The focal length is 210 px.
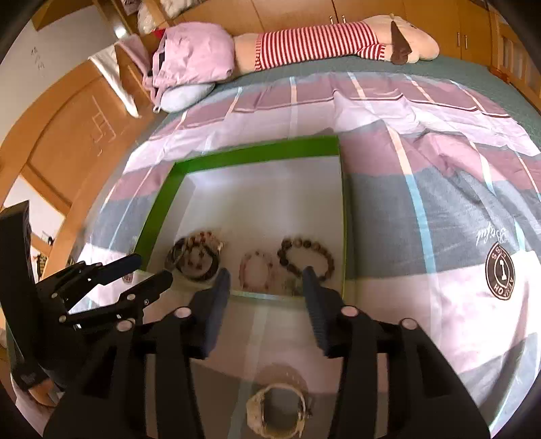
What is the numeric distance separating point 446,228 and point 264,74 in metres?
0.805

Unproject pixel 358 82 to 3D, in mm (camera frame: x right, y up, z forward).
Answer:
(258, 392, 456)

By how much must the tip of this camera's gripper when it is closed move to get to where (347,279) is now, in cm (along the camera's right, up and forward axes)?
(8.9, -3.1, 8.9)

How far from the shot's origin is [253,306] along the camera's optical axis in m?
0.236

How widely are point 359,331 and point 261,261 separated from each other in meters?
0.205

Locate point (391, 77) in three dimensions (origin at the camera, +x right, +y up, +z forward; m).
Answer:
(0.378, 0.436, 0.436)

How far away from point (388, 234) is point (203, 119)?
0.600 meters

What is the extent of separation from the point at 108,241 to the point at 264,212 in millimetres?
419

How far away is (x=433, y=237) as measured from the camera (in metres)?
0.203

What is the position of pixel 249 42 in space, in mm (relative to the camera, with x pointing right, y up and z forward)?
(-79, 757, 641)

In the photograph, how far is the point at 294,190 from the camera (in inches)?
12.19

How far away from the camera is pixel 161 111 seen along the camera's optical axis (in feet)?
2.514

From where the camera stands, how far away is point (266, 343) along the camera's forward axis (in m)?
0.207

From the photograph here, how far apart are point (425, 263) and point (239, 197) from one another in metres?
0.289

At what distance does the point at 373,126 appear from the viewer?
316 mm

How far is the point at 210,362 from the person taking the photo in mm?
208

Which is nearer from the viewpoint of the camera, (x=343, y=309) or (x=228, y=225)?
(x=343, y=309)

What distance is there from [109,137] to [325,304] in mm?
831

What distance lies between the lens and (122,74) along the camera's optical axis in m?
0.527

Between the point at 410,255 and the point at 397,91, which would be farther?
the point at 397,91

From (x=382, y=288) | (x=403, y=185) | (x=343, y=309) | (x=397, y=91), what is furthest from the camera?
(x=397, y=91)

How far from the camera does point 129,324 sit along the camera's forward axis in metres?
0.064

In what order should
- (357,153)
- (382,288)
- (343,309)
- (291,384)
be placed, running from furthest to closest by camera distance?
1. (357,153)
2. (382,288)
3. (291,384)
4. (343,309)

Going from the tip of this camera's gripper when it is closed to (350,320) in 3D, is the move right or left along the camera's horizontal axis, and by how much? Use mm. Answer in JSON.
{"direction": "right", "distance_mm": 31}

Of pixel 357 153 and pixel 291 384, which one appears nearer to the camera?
pixel 291 384

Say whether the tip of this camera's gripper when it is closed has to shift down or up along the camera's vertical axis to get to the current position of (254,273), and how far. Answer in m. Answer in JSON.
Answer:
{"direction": "down", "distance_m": 0.031}

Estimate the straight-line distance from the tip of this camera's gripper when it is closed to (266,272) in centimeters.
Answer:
12.8
